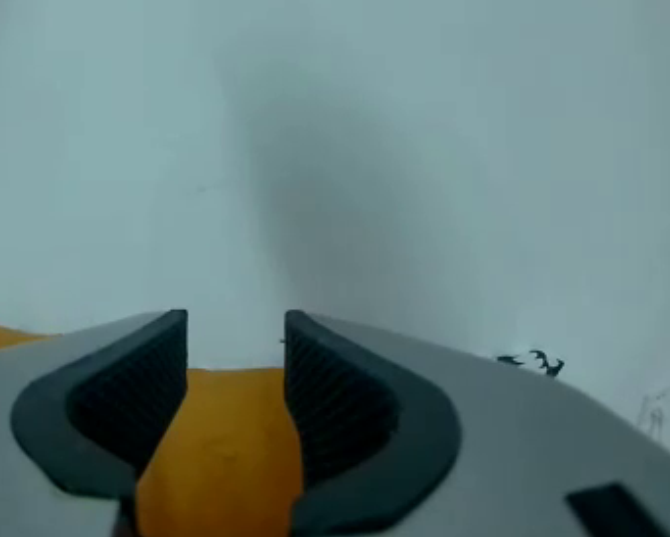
So is the surface at (x=259, y=100) further from the camera than 200 millimetres, would you say? True or false?
true
So is the surface at (x=277, y=298) further from the camera than 880 millimetres, would you say? True or false?
false
So is the surface at (x=183, y=306) further from the camera than 800 millimetres, would you say? True or false?
false
So is the surface at (x=216, y=285) further from the camera than 700 millimetres, would you say? True or false?
false
So is the surface at (x=179, y=236) further from the camera than 200 millimetres, would you say? True or false?
true
So is the surface at (x=232, y=196) further from the camera than 300 millimetres, would you say? True or false?
true
What's the camera depth reading for the surface at (x=10, y=112)?
~451 millimetres
Q: distance between the surface at (x=259, y=100) and the surface at (x=10, y=112)?
~854 millimetres
